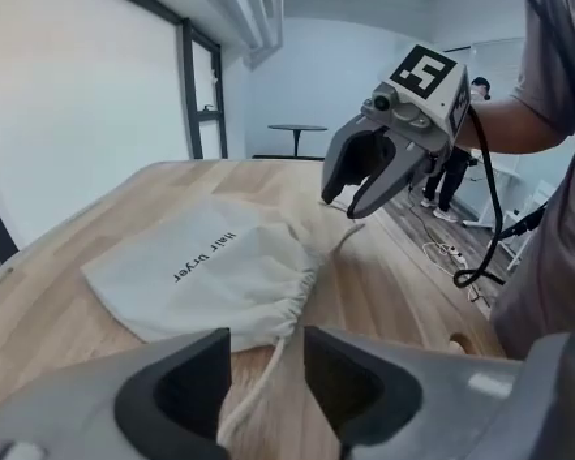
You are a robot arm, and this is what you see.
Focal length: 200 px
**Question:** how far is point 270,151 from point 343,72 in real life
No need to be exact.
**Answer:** The distance is about 67 in.

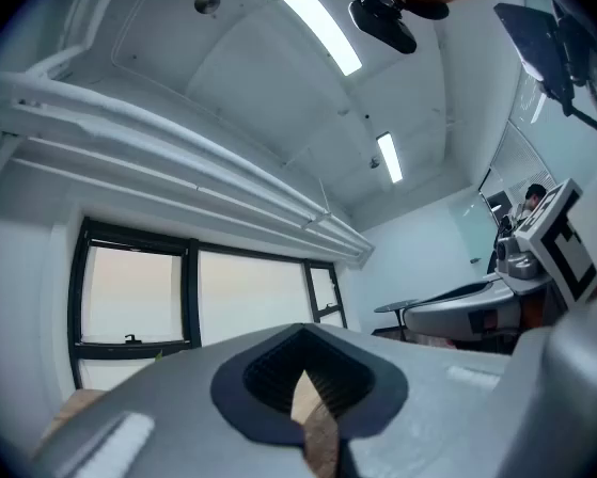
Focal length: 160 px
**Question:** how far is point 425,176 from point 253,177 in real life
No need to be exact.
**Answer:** The distance is about 147 in.

